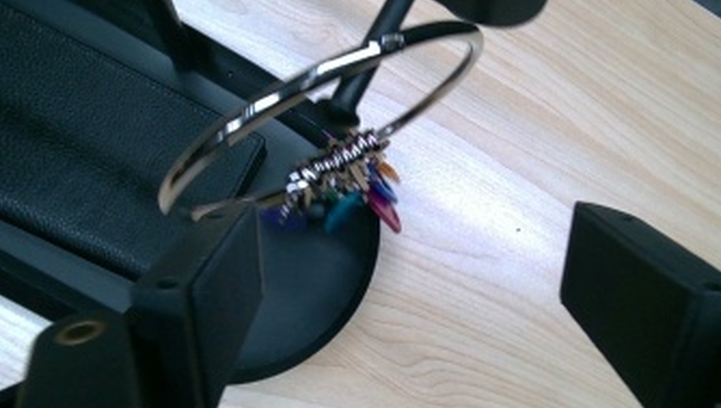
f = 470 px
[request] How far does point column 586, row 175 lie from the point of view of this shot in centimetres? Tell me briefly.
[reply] I'd say 29.9 centimetres.
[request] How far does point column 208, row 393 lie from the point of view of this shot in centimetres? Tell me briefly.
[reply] I'd say 7.4 centimetres.
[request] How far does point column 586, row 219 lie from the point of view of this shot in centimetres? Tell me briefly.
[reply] I'd say 9.6 centimetres.
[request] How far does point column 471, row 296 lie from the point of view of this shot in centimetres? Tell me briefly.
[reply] I'd say 27.5 centimetres.
